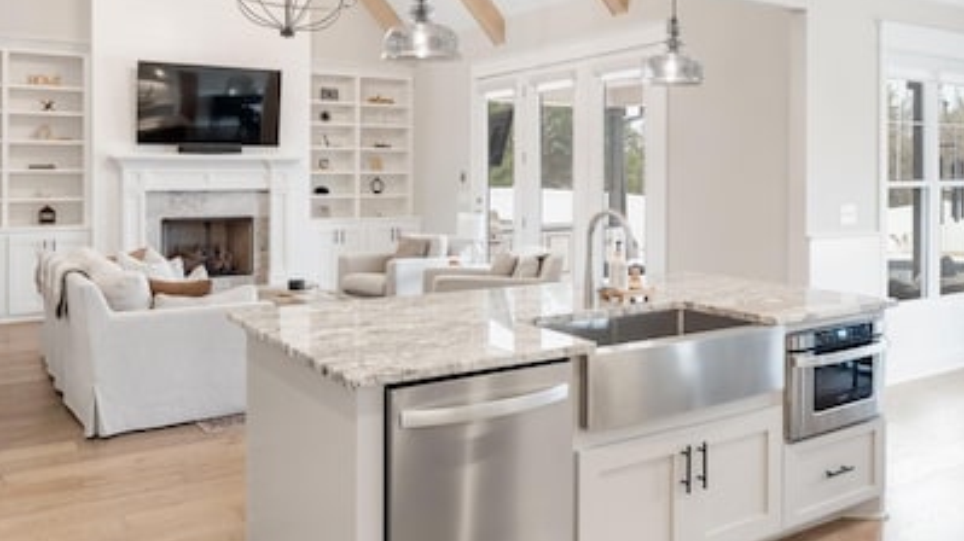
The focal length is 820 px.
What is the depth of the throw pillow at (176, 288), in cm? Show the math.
Opposite edges: (149, 287), (212, 287)
Real size ≈ 37.4 cm
Size in the image = 212 − 149 = 63 px
Distance = focal length × real size / size in the image = 820 × 37.4 / 63 = 486.8 cm
